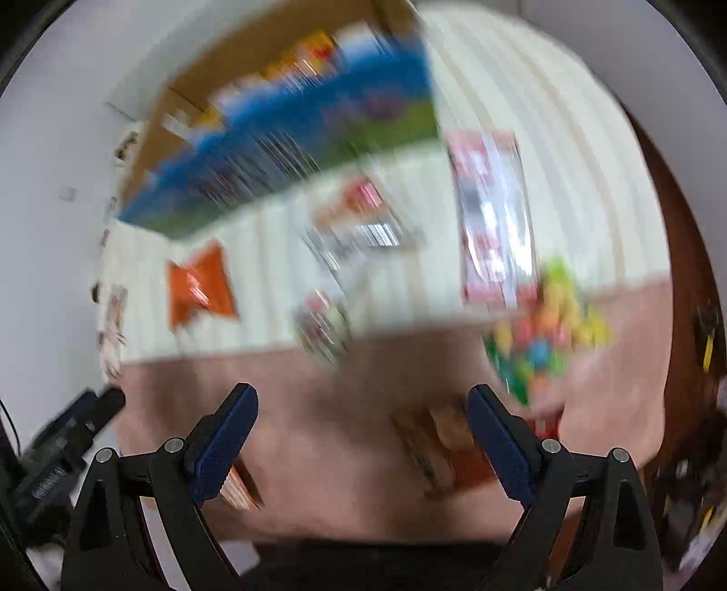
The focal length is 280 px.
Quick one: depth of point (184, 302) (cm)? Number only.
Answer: 26.0
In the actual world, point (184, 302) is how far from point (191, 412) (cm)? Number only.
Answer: 13.3
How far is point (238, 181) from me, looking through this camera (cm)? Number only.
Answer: 22.9
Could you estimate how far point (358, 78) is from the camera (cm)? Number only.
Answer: 13.9
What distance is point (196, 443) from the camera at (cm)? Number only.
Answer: 6.6
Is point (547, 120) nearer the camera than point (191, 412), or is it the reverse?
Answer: point (547, 120)
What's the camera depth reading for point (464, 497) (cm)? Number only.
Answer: 19.5
